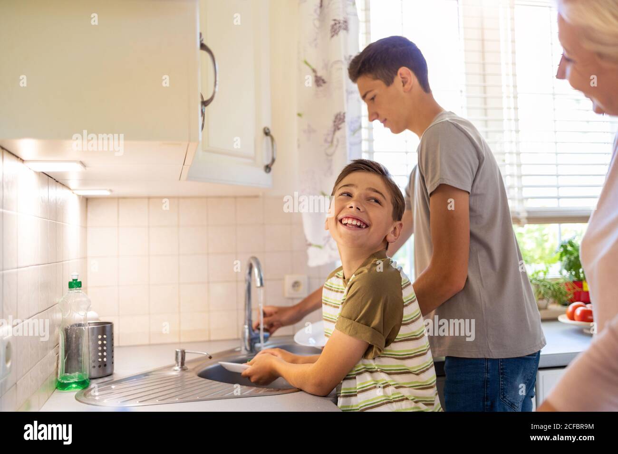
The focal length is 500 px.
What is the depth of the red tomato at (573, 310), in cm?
153.0
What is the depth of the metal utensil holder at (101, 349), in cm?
103.2
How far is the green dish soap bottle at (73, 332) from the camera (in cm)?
96.9
